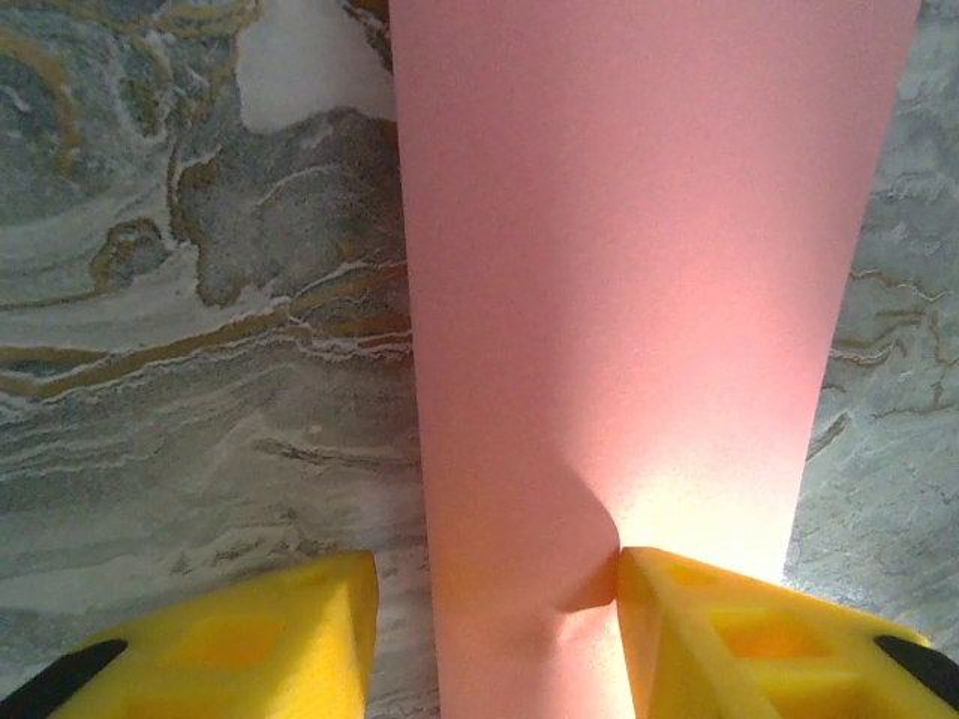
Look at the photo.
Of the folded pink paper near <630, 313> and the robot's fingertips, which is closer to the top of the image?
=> the folded pink paper near <630, 313>
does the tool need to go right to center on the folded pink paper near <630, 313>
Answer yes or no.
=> yes
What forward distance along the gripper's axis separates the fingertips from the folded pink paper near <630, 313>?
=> 1.1 centimeters
